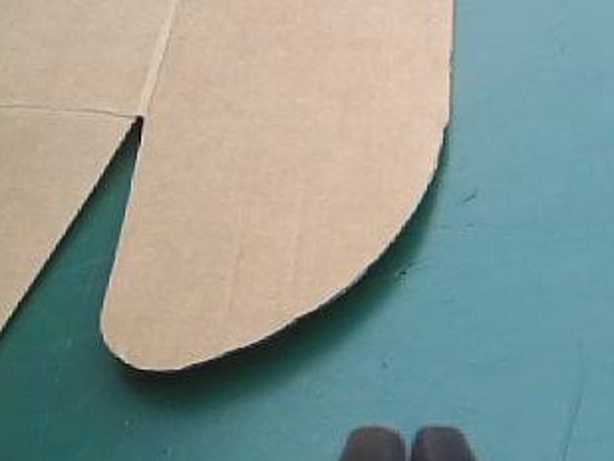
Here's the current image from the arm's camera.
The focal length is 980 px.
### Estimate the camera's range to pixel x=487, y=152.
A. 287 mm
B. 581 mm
A

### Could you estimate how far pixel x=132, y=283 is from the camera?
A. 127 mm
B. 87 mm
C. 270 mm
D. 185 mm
C

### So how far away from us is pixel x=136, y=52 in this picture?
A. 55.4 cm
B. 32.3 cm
B

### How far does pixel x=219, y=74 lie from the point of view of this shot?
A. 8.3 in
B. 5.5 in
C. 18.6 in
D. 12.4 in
D

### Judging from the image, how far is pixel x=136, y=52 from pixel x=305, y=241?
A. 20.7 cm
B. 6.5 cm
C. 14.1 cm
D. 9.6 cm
D

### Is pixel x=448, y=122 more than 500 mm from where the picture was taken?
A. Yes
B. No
B

